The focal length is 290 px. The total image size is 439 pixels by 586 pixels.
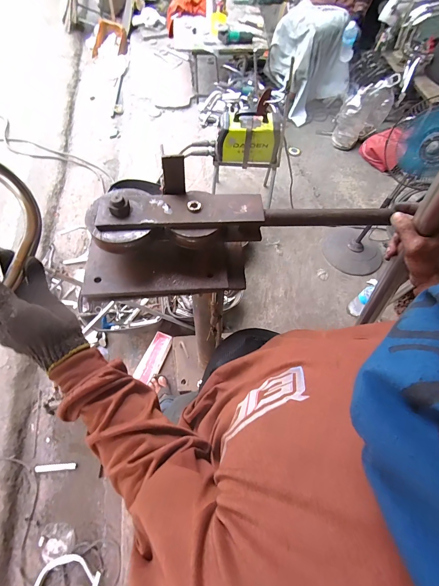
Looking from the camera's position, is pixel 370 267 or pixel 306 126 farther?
pixel 306 126

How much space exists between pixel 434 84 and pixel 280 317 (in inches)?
71.18

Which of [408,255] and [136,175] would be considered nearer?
[408,255]

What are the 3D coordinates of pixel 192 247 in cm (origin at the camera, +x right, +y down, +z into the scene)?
(-4.8, -8.2, 51.6)

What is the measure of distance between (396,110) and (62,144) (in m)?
2.417

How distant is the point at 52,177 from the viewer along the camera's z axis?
2011 millimetres

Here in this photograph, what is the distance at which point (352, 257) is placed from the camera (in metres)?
1.634

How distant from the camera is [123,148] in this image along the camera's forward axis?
219.2 cm

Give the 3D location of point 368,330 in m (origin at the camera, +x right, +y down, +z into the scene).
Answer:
(0.165, 0.041, 0.322)

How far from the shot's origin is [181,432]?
345 mm

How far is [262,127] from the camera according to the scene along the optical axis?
1352 mm

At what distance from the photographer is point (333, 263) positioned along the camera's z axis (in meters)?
1.631

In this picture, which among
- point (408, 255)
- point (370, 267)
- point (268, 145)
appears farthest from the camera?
point (370, 267)

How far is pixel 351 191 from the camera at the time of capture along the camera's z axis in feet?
6.555

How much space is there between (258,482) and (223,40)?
255.1 cm

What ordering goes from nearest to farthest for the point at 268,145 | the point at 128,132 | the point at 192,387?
the point at 192,387
the point at 268,145
the point at 128,132

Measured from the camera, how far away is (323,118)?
2.352 m

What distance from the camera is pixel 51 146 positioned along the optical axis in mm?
2117

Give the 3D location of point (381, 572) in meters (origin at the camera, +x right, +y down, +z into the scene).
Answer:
(0.059, 0.103, 0.106)

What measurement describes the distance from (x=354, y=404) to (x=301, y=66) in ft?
8.148

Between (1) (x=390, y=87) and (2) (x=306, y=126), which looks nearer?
(1) (x=390, y=87)

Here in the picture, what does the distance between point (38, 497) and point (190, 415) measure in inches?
47.99

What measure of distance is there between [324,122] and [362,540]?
9.134ft
